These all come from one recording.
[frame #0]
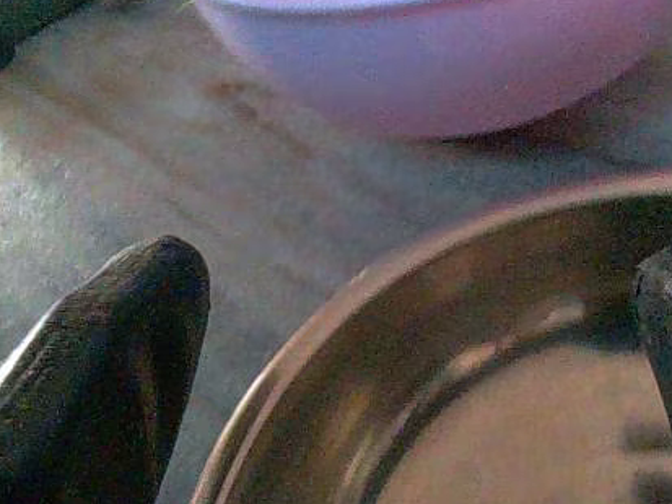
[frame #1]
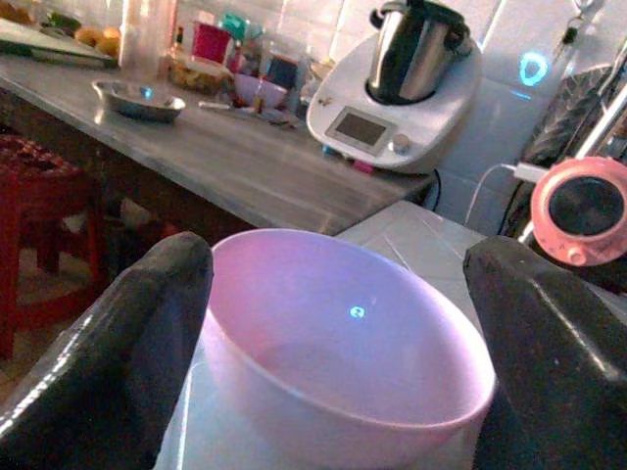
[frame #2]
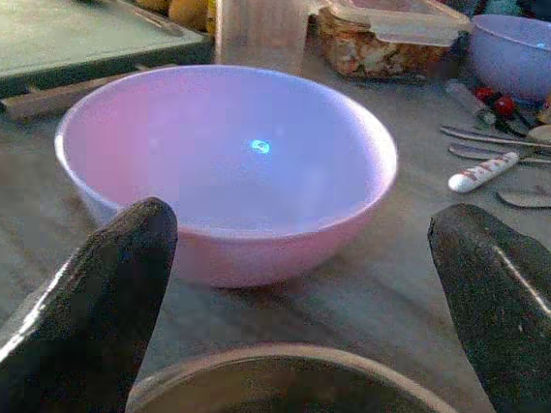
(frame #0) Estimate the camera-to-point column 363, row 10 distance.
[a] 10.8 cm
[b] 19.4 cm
a
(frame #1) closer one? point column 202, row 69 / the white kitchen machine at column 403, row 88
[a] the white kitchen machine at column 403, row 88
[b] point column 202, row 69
a
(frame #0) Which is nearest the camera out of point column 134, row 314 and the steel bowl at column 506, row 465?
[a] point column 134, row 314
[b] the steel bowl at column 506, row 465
a
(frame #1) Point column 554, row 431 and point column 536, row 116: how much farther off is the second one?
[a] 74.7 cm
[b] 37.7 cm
a
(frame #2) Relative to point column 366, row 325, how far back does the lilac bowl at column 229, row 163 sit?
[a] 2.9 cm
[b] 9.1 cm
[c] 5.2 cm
c
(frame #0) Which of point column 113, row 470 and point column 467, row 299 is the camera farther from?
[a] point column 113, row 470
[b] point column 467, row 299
b
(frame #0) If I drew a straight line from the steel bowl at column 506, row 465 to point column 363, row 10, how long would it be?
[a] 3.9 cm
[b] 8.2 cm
b
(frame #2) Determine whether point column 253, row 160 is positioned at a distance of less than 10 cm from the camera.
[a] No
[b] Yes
a
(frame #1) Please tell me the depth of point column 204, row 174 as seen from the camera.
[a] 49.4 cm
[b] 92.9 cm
a
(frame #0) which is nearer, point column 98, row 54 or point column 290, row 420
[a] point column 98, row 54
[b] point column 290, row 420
b
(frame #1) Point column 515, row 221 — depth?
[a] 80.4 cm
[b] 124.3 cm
a
